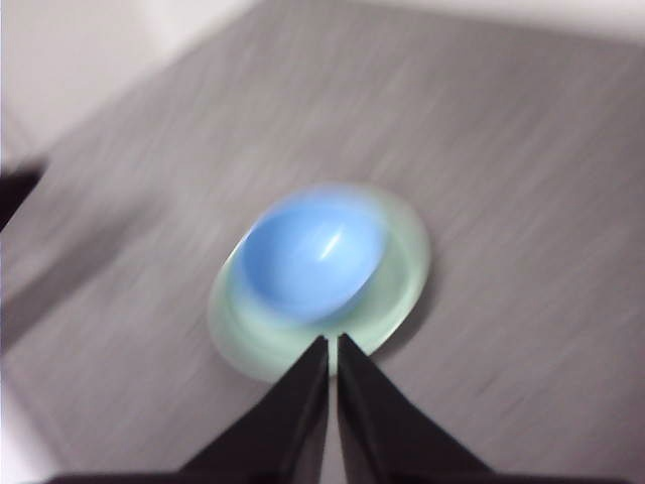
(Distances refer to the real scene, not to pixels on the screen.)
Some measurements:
[INFO] the spot at (476,427) / the spot at (516,138) distance: 37.4 centimeters
[INFO] the spot at (19,326) / the spot at (274,246) distance: 30.3 centimeters
[INFO] the spot at (571,35) / the spot at (140,130) distance: 69.0 centimeters
